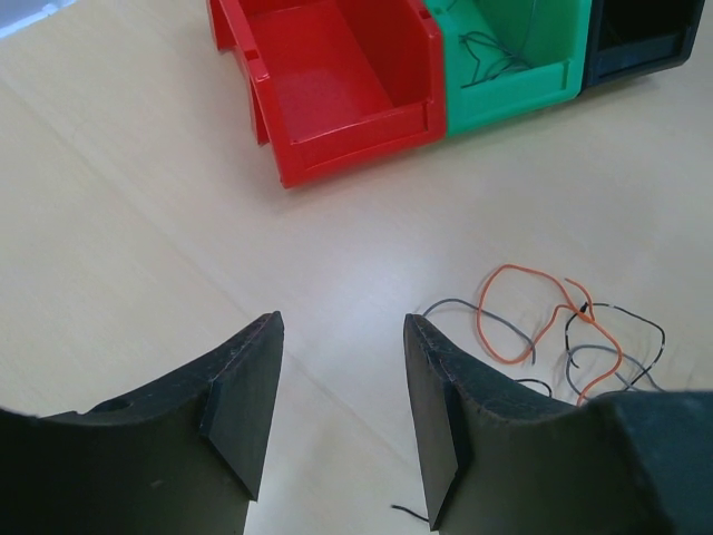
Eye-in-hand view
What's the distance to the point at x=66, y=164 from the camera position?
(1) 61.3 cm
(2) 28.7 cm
2
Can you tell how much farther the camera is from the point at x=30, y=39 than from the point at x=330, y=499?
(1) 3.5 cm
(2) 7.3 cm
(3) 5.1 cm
2
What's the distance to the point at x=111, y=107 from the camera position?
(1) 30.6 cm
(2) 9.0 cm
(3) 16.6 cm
1
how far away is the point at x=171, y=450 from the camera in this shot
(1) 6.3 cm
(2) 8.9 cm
1
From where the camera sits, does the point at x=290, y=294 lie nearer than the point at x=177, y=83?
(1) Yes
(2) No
1
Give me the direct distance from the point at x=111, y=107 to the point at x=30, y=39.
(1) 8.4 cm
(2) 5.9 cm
1
